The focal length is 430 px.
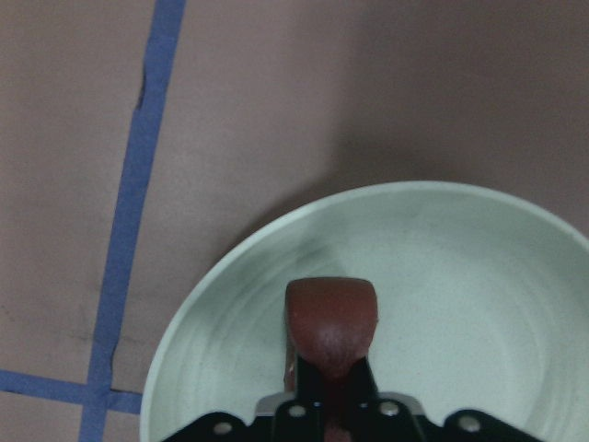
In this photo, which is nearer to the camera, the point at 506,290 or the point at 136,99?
the point at 136,99

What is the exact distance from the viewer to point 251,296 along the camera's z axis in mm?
167

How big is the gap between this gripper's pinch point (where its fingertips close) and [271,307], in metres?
0.035

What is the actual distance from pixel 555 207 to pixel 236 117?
5.28 inches

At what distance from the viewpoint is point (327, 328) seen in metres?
0.142

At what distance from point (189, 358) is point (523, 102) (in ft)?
0.530

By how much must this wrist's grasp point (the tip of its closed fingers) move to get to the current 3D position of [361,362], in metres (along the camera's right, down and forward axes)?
(0.010, -0.010, -0.014)

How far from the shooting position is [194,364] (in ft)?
0.543

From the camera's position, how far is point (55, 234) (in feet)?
0.541

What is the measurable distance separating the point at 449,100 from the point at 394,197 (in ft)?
0.157

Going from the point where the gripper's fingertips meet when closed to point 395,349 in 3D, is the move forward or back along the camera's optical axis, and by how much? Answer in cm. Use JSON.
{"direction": "forward", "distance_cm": 2.0}

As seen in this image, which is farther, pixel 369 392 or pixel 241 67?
pixel 241 67

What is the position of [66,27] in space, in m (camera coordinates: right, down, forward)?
(-0.081, -0.068, 0.149)

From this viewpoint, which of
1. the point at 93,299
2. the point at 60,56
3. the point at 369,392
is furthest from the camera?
the point at 93,299

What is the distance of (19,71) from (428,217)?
15.8 cm

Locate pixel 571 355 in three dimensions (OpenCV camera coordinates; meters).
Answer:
(0.115, 0.057, 0.178)

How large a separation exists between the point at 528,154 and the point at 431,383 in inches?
4.11

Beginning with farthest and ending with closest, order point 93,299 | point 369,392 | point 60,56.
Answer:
point 93,299
point 60,56
point 369,392

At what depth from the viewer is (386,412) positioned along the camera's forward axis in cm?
11.1

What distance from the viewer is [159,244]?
0.549ft

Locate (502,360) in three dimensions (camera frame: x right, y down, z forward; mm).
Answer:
(88, 61, 184)

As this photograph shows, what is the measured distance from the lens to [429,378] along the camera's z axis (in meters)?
0.185

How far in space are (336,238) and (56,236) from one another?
4.27 inches

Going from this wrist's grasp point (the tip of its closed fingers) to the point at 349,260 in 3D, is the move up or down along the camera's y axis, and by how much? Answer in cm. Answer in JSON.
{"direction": "up", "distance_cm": 4.3}

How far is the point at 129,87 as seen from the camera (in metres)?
0.155

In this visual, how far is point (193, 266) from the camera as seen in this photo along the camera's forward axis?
0.170 metres
